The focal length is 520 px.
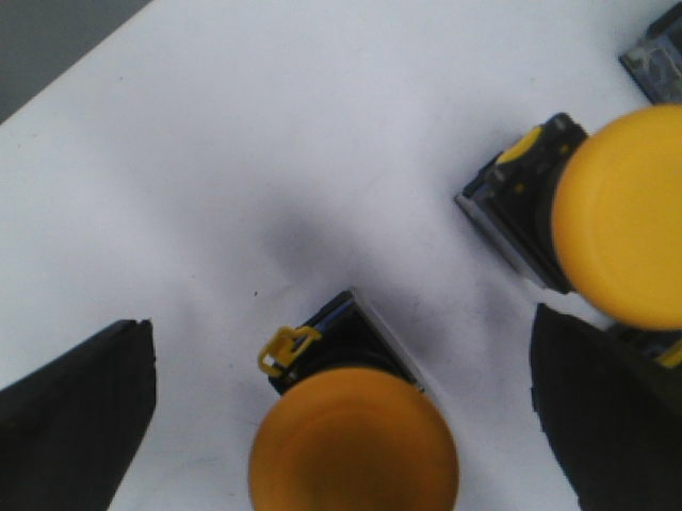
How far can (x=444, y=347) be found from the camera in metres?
0.168

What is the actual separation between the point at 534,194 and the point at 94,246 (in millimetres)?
130

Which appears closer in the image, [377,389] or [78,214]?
[377,389]

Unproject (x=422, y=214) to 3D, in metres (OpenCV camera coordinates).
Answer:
(0.025, -0.005, 0.165)

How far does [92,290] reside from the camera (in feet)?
0.544

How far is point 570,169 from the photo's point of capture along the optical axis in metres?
0.093

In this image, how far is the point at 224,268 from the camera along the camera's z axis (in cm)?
16.6

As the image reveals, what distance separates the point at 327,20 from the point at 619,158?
102 mm

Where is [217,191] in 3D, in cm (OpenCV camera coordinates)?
(-3.9, -1.3, 16.4)

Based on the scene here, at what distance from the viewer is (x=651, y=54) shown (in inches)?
5.80

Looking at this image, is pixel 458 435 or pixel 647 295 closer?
pixel 647 295

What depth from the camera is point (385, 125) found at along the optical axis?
163 millimetres

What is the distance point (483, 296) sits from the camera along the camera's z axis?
0.548 ft

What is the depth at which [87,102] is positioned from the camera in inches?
6.37

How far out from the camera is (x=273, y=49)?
16.1 centimetres

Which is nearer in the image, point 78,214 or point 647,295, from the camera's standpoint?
point 647,295

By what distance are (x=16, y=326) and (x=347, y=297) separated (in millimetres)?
105

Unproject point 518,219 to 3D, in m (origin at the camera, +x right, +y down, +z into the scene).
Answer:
(0.043, -0.003, 0.127)

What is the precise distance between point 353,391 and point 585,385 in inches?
1.51

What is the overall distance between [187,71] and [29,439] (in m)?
0.123

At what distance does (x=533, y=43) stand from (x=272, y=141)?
3.37 inches
